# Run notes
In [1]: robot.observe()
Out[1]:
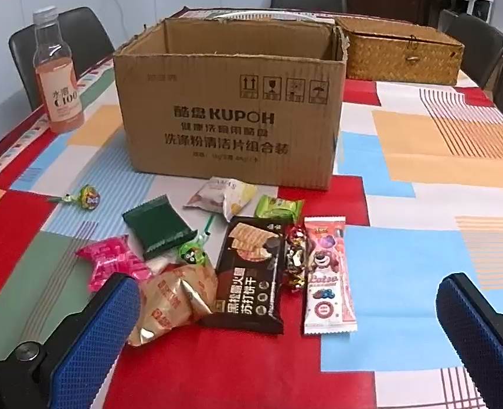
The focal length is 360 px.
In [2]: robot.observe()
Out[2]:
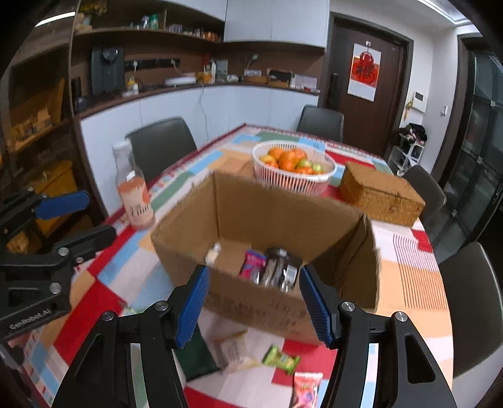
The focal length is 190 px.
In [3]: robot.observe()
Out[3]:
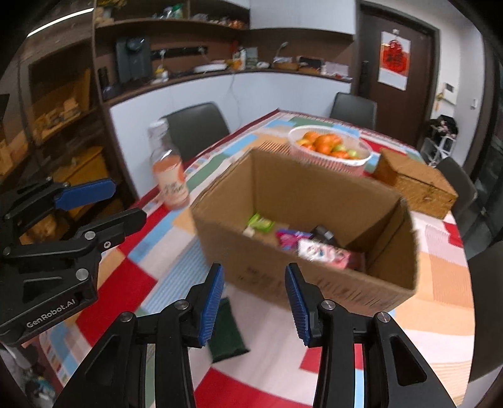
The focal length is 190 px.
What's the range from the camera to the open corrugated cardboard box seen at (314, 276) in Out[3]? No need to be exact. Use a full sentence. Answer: The open corrugated cardboard box seen at (314, 276) in Out[3] lies at roughly 15 cm from the camera.
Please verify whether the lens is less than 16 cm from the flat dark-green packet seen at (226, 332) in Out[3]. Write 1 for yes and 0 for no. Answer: 0
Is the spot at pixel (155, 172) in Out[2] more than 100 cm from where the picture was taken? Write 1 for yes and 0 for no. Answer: 0
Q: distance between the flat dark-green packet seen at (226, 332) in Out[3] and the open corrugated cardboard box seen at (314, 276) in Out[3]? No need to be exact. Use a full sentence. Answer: Measured point to point, the flat dark-green packet seen at (226, 332) in Out[3] and the open corrugated cardboard box seen at (314, 276) in Out[3] are 15 cm apart.
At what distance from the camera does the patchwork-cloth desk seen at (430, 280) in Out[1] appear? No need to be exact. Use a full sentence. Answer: The patchwork-cloth desk seen at (430, 280) in Out[1] is at a depth of 29 cm.
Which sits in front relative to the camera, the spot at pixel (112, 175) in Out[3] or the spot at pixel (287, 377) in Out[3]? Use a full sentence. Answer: In the comparison between the spot at pixel (112, 175) in Out[3] and the spot at pixel (287, 377) in Out[3], the closer to the camera is the spot at pixel (287, 377) in Out[3].
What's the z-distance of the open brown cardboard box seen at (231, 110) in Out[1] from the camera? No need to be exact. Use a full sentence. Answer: The estimated depth of the open brown cardboard box seen at (231, 110) in Out[1] from the camera is 34 cm.
